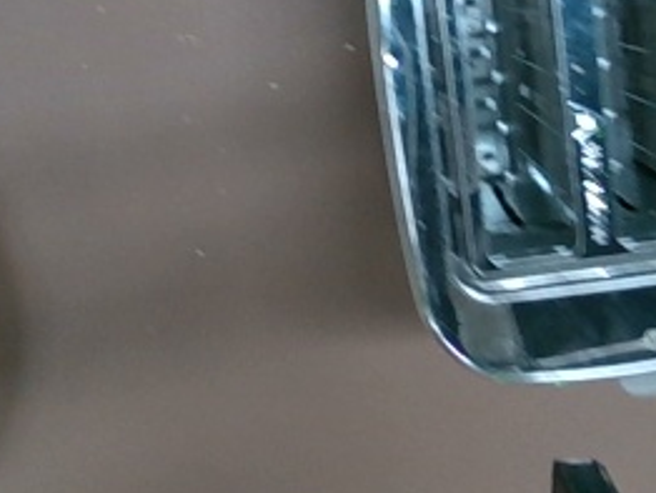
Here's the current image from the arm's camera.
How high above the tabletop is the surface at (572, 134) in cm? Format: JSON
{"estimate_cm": 17}
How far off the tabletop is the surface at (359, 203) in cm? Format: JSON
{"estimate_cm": 0}
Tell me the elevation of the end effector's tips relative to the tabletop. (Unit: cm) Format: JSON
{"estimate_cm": 40}
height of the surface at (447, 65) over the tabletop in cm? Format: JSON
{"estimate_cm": 18}
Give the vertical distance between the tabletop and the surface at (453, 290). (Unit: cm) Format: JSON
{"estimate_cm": 18}
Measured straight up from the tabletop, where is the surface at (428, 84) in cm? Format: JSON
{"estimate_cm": 18}
